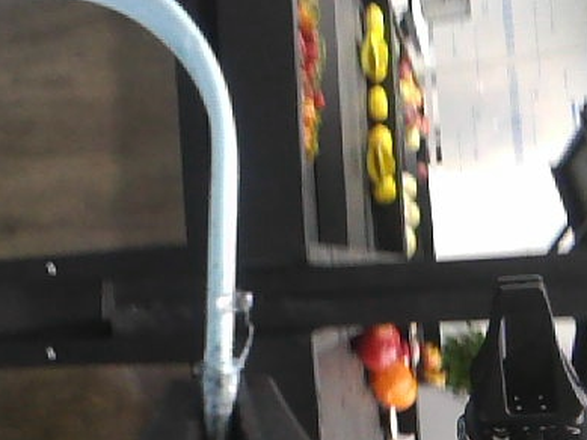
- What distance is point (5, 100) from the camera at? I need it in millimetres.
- Around 961 millimeters
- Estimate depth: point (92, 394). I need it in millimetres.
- Around 922 millimeters
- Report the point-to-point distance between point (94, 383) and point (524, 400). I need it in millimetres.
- Around 655 millimeters
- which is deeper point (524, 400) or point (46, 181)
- Point (46, 181)
